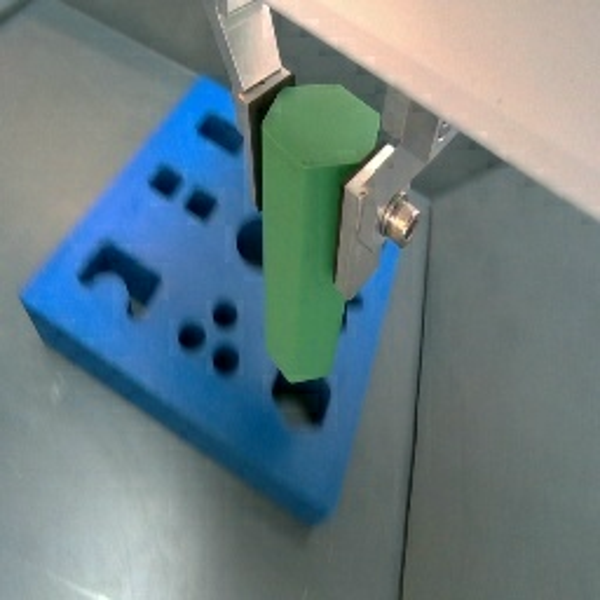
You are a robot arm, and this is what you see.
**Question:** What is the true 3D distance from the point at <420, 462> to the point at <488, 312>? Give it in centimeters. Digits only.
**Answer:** 11.6

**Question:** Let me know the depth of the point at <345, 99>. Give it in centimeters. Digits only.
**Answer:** 12.3

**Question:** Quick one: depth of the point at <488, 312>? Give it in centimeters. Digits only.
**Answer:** 31.8

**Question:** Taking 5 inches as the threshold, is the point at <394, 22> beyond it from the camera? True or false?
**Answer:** false

